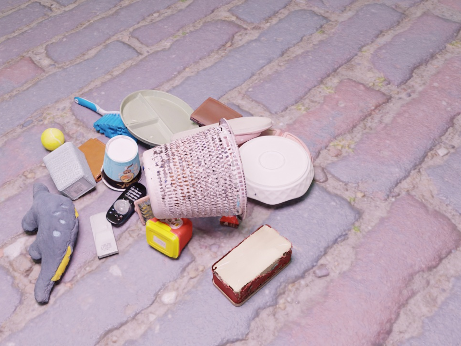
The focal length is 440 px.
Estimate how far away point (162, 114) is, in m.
1.230
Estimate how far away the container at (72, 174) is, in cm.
113.0
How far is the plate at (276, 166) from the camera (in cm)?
107.4
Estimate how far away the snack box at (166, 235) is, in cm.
99.5
